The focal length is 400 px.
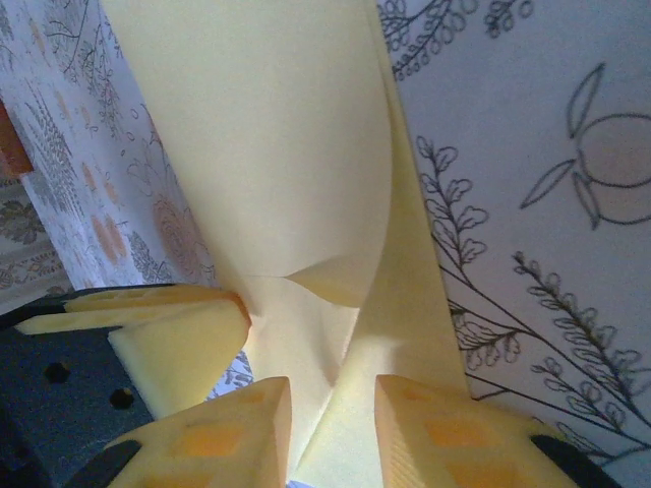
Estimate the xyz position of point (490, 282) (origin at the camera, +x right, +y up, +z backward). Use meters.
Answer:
(0.027, -0.006, -0.066)

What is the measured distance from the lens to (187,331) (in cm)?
11.5

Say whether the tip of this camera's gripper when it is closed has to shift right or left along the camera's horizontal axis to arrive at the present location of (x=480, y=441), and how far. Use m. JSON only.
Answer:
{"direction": "right", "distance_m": 0.024}

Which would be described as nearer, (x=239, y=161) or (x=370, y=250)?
(x=370, y=250)

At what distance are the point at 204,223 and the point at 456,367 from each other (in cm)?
9.8

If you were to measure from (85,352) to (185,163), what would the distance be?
0.065 meters

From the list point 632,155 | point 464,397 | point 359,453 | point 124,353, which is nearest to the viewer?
point 632,155

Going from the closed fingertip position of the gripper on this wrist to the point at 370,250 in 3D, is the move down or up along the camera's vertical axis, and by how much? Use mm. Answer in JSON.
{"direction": "up", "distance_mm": 34}

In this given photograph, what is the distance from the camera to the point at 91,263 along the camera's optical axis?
36.8cm

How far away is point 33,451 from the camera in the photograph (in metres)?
0.103

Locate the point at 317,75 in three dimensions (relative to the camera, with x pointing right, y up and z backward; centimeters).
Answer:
(-0.2, 3.2, -7.6)

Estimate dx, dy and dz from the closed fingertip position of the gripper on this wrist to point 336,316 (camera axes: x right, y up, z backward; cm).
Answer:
(0.1, 1.7, -1.0)

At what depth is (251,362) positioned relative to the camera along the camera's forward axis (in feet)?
0.522

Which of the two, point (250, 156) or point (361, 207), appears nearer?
point (361, 207)

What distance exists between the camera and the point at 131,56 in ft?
0.435

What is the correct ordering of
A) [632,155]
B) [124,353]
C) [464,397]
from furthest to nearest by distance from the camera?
[124,353], [464,397], [632,155]

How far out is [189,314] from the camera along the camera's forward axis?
4.63 inches

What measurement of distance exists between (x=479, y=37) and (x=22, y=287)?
724mm

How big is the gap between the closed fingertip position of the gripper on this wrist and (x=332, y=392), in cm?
2.8

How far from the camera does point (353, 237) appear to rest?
0.284 feet

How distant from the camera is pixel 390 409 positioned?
0.244ft

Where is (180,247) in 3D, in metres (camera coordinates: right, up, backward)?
(-0.063, -0.002, -0.170)

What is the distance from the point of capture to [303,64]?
0.078 metres

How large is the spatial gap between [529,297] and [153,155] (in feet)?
0.462

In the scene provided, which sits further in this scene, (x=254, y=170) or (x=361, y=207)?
(x=254, y=170)

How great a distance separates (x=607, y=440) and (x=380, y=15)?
0.075 meters
